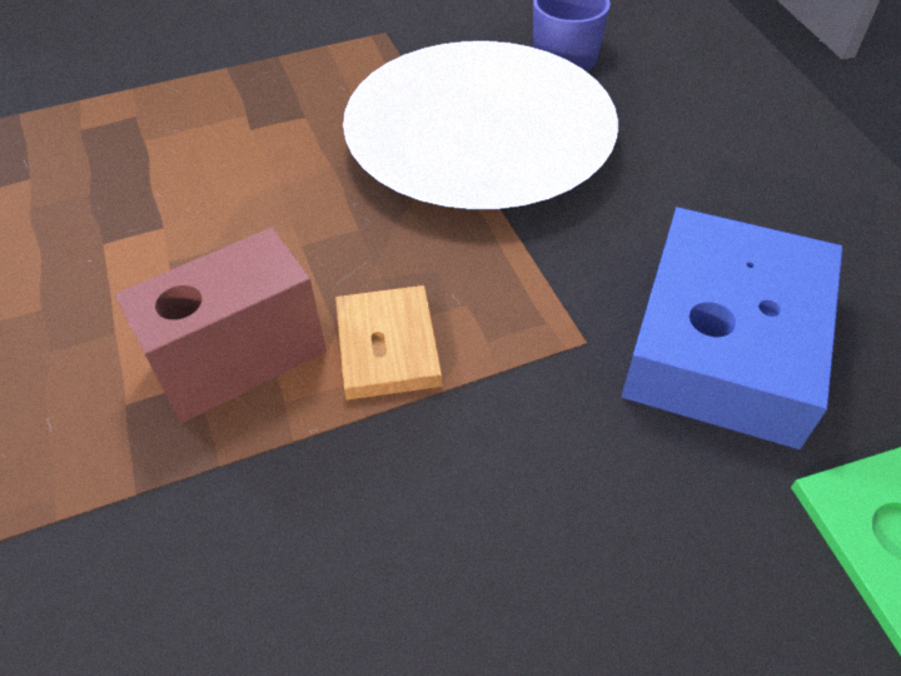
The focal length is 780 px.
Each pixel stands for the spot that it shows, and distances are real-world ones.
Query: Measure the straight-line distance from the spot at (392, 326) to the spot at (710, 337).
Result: 17 centimetres
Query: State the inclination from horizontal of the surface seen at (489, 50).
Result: 28°
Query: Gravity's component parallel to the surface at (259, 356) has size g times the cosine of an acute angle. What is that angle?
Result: 0°
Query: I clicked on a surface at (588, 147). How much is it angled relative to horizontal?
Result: 29°
